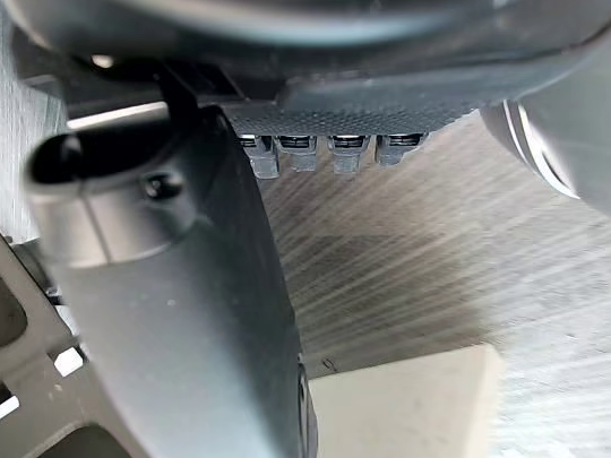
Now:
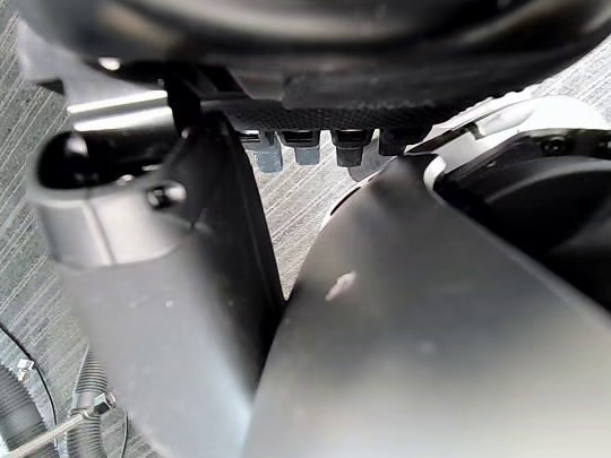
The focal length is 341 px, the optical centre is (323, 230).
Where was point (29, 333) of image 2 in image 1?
hidden
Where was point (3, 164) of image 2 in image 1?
hidden
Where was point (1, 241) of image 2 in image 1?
hidden
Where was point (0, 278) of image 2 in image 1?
hidden
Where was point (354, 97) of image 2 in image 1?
on the gripper
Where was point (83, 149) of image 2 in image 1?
on the gripper
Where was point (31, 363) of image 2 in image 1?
hidden
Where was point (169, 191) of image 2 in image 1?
moved
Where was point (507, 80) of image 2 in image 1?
on the gripper
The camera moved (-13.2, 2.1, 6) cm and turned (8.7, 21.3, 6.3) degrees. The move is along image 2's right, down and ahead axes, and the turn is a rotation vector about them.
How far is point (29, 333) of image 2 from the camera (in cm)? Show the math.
Match in image 1: hidden, so can't triangulate
Estimated depth ≈ 87.1 cm
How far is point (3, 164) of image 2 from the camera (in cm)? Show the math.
Match in image 1: hidden, so can't triangulate
Estimated depth ≈ 76.5 cm
